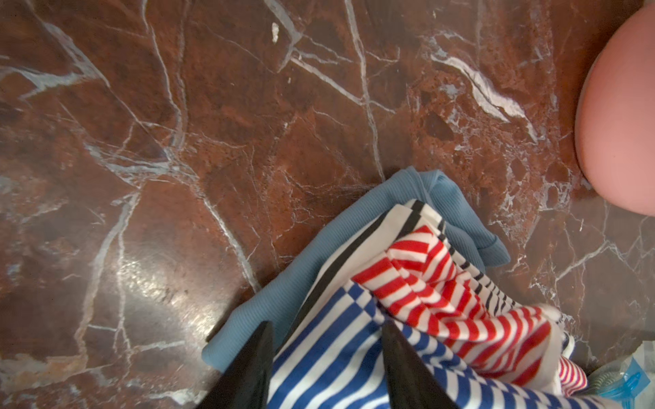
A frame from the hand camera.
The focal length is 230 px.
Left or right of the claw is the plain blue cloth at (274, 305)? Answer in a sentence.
To line up with the plain blue cloth at (274, 305), the gripper must shift left.
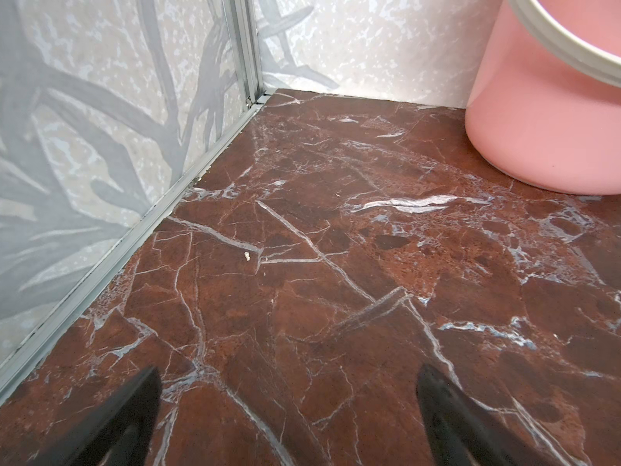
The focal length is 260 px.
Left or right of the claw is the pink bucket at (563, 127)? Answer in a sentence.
To line up with the pink bucket at (563, 127), the gripper must shift right.
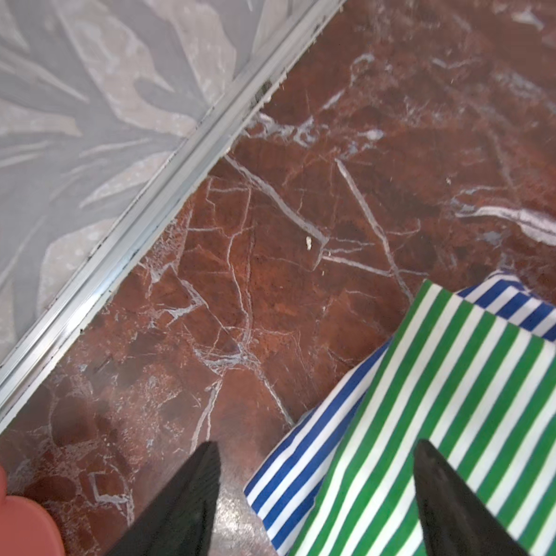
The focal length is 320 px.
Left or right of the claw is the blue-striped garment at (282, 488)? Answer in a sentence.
To line up with the blue-striped garment at (282, 488), the gripper must shift left.
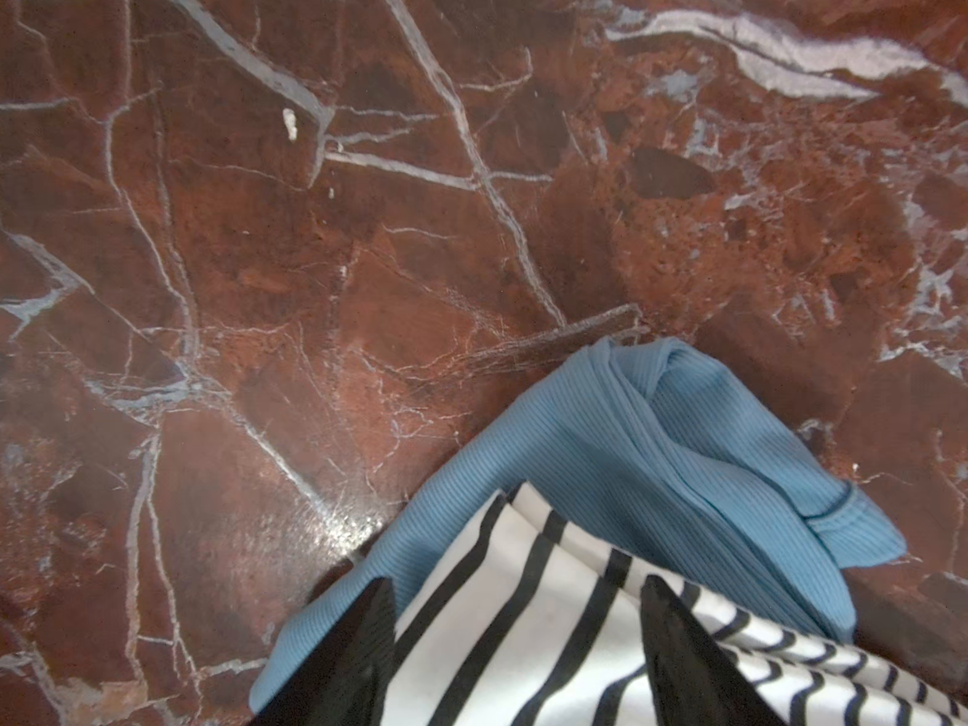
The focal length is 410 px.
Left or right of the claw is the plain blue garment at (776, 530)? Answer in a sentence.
To line up with the plain blue garment at (776, 530), the gripper must shift right.
